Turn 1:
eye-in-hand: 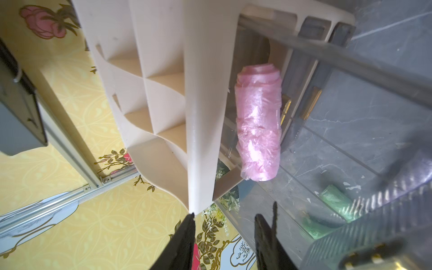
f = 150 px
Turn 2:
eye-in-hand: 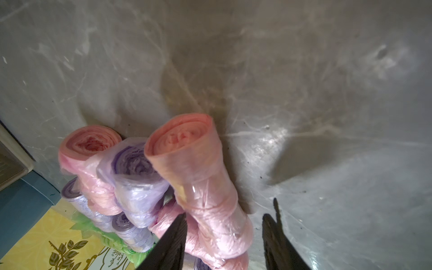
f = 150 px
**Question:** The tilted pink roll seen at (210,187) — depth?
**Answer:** ~0.081 m

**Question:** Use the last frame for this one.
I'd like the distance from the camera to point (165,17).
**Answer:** ~0.066 m

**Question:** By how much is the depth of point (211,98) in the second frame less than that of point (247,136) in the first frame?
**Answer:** 0.060 m

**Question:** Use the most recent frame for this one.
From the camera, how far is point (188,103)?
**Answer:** ~0.089 m

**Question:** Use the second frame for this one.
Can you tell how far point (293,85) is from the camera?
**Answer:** ~0.065 m

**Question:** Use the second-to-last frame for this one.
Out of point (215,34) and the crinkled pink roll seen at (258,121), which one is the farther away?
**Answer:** the crinkled pink roll seen at (258,121)

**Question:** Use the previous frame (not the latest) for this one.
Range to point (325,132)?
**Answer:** ~0.279 m

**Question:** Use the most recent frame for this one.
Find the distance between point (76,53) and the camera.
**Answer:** ~0.096 m

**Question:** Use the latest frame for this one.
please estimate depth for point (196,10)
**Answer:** ~0.061 m

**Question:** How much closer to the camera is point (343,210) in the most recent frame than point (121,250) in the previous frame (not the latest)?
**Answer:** 0.461 m

